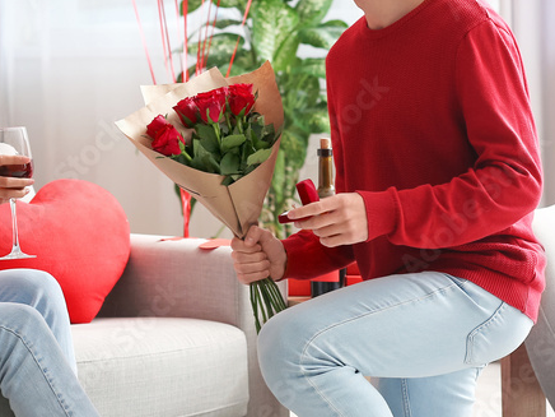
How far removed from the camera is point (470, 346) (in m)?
2.12

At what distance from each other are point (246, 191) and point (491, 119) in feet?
1.33

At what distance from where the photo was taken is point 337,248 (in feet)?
7.55

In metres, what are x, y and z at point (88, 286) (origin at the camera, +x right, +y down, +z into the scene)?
(-0.39, 0.16, 2.77)

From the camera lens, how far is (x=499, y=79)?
2070mm

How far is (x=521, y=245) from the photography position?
2162 mm

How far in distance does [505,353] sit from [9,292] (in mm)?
839

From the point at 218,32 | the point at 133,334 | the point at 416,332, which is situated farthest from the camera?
the point at 218,32

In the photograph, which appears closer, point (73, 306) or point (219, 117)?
point (219, 117)

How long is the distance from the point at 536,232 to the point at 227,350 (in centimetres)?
64

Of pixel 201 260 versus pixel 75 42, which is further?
pixel 75 42

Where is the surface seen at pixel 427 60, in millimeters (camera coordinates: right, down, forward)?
(232, -231, 2112)

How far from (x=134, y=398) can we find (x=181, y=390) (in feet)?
0.39

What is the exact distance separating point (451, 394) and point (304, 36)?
213cm

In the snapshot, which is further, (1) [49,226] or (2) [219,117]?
(1) [49,226]

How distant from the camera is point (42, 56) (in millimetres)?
5328

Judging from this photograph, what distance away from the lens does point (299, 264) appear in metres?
2.28

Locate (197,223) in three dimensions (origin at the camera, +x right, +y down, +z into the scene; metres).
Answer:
(-0.29, 0.06, 4.93)

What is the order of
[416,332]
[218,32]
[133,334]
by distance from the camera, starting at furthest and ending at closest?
[218,32], [133,334], [416,332]

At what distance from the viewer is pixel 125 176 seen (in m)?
5.16

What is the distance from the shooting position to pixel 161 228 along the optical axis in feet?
16.7

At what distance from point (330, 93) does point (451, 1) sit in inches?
11.9

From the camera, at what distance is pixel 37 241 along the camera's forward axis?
274 cm
